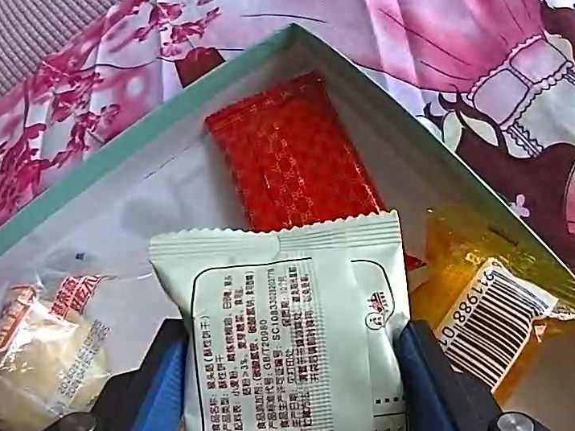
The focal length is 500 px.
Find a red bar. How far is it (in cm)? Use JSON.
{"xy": [297, 157], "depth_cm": 21.5}
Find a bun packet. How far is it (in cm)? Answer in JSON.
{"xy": [48, 350], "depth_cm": 16.1}
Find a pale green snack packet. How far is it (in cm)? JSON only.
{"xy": [297, 374], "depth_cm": 10.4}
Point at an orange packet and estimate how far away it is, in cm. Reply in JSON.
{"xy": [490, 318], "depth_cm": 12.5}
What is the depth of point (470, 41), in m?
0.235
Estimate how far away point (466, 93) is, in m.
0.221
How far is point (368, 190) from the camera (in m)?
0.197
